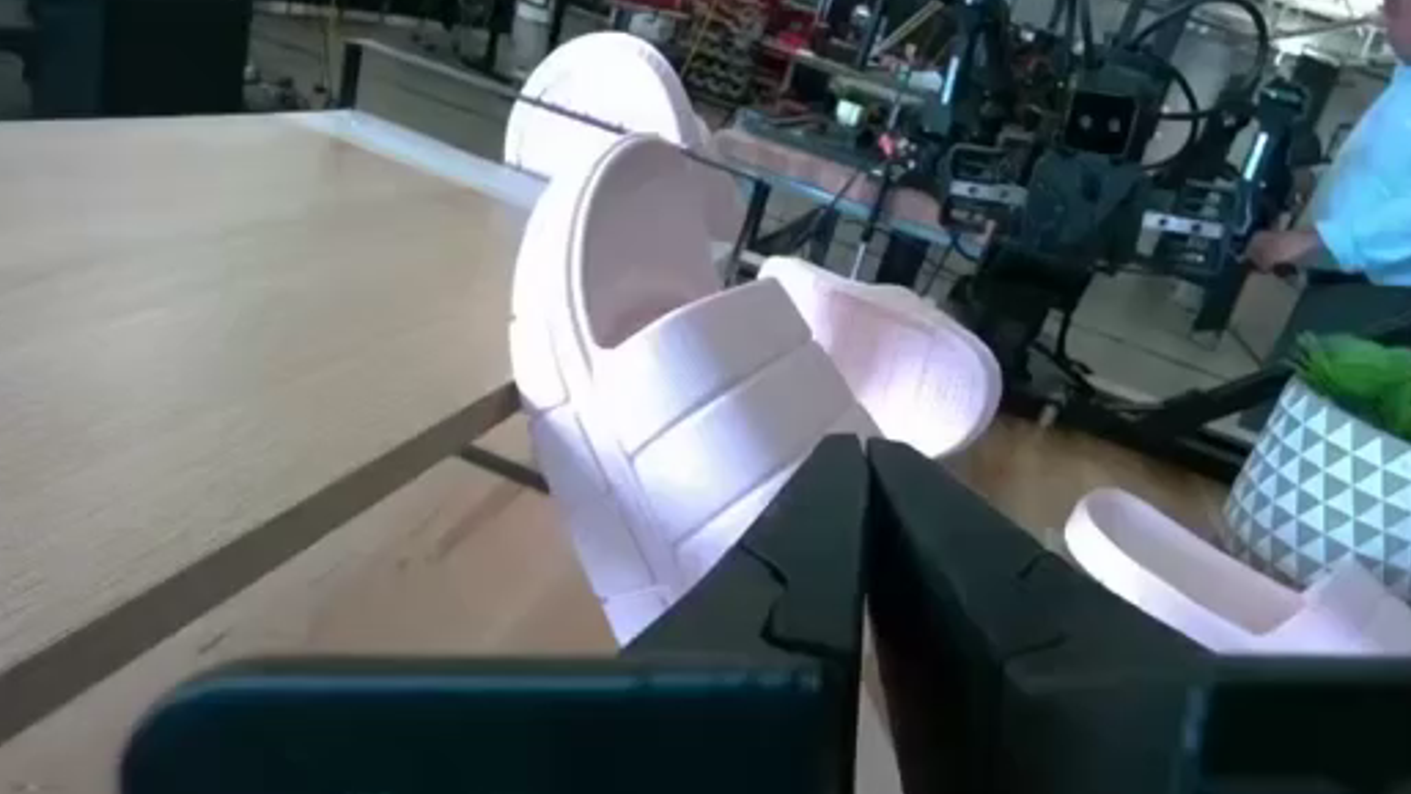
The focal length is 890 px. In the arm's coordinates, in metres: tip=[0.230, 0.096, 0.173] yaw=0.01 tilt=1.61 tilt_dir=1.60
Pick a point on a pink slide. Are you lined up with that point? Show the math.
Pink slide: pixel (676, 375)
Going straight down, the gripper lands at: (775, 767)
Error right in the picture ≈ -0.031 m
Error up in the picture ≈ 0.094 m
Picture right, in the arm's axes = (cos(yaw), sin(yaw)) = (cos(0.01), sin(0.01)) = (1.000, 0.010)
Picture up, in the arm's axes = (-sin(yaw), cos(yaw)) = (-0.010, 1.000)
Move = error right · picture right + error up · picture up = -0.031 · (1.000, 0.010) + 0.094 · (-0.010, 1.000) = (-0.032, 0.094) m
New position = tip + move = (0.230, 0.096) + (-0.032, 0.094) = (0.198, 0.190) m
Distance to move = √((-0.032)² + 0.094²) = 0.099 m
Lined up (within 0.02 m)? 0.099 ≥ 0.02, so no
